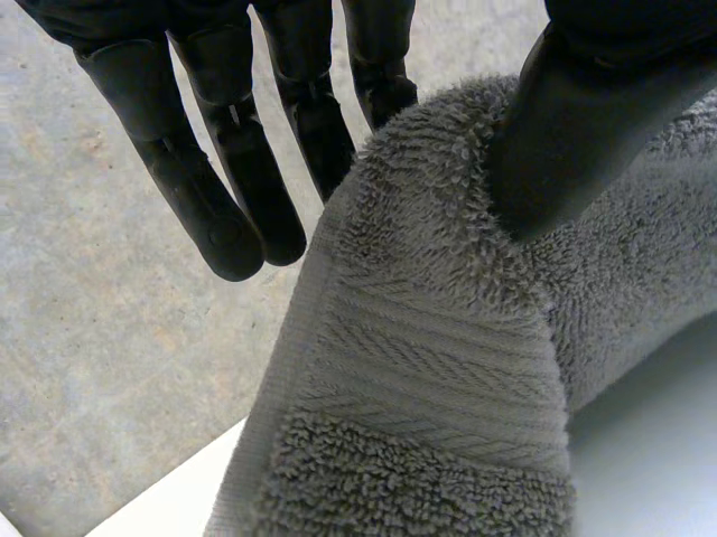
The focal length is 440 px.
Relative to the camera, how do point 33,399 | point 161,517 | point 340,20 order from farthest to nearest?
1. point 340,20
2. point 33,399
3. point 161,517

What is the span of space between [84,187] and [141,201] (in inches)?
2.67

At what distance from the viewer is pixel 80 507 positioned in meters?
0.548

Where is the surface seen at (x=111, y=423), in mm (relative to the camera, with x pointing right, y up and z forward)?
(-318, -195, 559)

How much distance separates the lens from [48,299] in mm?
538

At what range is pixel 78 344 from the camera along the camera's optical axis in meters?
0.548

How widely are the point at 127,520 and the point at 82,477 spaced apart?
9.0cm

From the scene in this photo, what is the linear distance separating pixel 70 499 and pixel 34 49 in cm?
56.0

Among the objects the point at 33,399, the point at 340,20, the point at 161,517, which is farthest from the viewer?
the point at 340,20

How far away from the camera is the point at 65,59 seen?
0.544 meters

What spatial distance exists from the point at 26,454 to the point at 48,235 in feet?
0.884

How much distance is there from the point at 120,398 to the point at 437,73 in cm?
66.5

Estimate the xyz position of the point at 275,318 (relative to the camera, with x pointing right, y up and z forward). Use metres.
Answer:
(-0.120, -0.066, 0.624)

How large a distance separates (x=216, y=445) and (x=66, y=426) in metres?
0.185

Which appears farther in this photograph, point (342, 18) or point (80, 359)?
point (342, 18)

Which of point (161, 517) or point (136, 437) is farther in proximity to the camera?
point (136, 437)

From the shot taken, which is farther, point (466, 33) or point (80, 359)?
point (466, 33)

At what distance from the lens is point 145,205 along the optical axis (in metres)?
0.572

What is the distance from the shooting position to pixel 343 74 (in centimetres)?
65.5

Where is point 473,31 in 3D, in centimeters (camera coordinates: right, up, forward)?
(18.9, 40.0, 72.5)

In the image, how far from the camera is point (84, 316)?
550mm

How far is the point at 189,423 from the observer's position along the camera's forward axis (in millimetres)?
588

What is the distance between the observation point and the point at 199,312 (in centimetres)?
59.3
